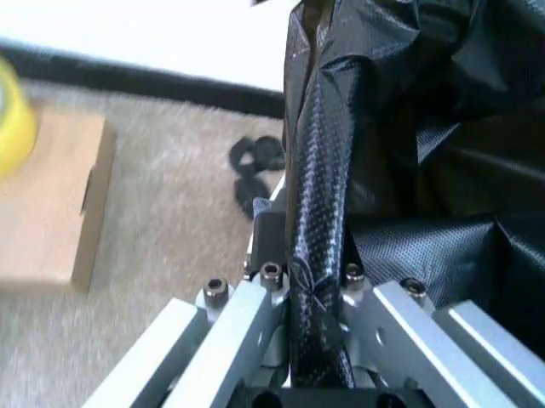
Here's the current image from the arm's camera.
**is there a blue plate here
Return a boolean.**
false

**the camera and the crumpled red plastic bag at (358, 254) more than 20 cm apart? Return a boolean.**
crumpled red plastic bag not visible

